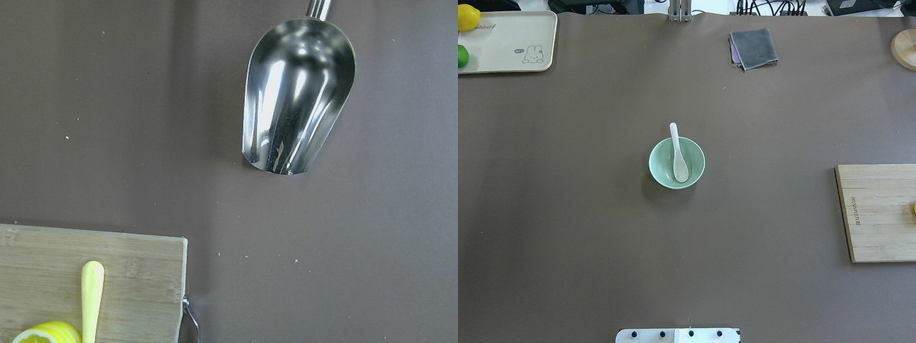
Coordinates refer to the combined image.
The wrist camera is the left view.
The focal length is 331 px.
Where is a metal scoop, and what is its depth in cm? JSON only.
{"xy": [298, 96], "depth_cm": 31.6}
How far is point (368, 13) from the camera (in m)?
0.331
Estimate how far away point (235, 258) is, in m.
0.347
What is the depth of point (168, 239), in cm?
33.9
